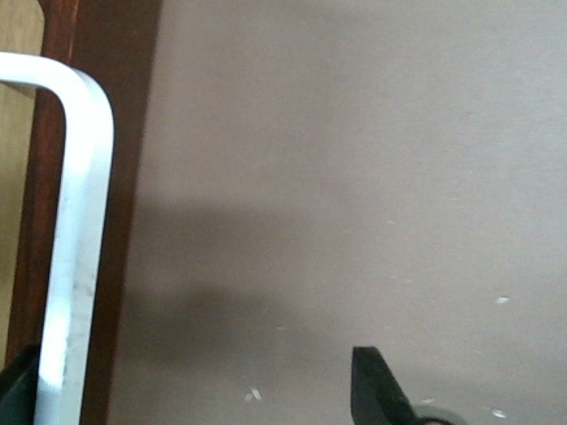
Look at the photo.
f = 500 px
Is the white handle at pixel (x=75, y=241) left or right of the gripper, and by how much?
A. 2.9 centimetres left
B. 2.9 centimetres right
A
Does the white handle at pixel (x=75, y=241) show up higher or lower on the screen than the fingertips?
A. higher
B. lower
A
